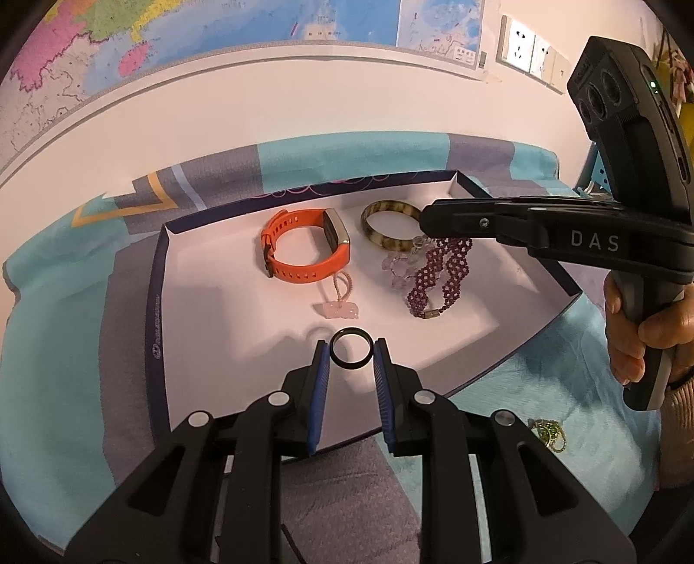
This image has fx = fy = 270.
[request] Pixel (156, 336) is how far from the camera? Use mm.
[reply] 121
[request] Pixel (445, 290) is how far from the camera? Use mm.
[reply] 176
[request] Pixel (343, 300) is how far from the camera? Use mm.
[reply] 174
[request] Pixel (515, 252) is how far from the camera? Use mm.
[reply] 217
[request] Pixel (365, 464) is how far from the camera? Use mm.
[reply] 112
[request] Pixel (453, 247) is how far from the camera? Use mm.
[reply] 156
